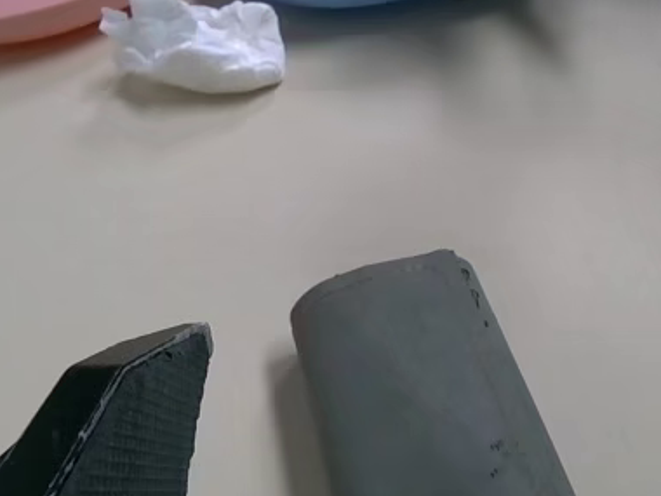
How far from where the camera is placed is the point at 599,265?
232mm

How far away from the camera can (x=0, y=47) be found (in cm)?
38.3

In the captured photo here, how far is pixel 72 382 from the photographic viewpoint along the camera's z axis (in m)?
0.076

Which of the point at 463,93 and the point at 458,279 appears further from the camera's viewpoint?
the point at 463,93

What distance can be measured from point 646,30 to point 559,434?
0.700 ft

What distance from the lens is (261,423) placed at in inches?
8.29

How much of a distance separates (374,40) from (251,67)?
6.4cm

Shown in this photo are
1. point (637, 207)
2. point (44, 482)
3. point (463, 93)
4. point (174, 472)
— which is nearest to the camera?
point (44, 482)

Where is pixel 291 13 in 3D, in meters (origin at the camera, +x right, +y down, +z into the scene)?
(-0.020, -0.121, 0.364)

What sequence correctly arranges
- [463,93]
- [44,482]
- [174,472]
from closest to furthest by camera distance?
[44,482] → [174,472] → [463,93]

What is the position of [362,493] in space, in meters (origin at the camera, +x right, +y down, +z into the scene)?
(0.008, 0.059, 0.163)

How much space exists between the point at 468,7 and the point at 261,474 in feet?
0.832

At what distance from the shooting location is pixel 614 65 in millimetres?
302

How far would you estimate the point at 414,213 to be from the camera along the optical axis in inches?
10.26

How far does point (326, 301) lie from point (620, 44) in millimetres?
205

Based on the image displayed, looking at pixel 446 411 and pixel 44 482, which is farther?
pixel 446 411

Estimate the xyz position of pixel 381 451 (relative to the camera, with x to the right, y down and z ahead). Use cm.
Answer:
(1.3, 5.0, 16.7)

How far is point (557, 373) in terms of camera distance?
208 mm

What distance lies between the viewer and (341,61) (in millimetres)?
330

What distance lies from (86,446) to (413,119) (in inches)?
9.77

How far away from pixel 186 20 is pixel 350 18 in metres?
0.085

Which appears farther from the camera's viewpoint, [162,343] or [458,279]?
[458,279]

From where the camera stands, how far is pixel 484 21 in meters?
0.336
